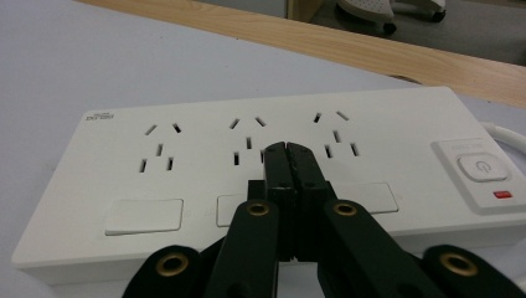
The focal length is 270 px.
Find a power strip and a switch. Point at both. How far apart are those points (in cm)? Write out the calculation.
Power strip: at (159, 164), depth: about 12.7 cm
Switch: at (483, 168), depth: about 11.8 cm
Offset across the image: about 14.5 cm
Depth offset = 12.7 - 11.8 = 0.9 cm
Straight-line distance = sqrt(offset across the image^2 + depth offset^2) = sqrt(14.5^2 + 0.9^2) = 14.5 cm
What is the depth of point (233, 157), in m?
0.129
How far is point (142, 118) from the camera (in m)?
0.147
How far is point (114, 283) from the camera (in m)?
0.115
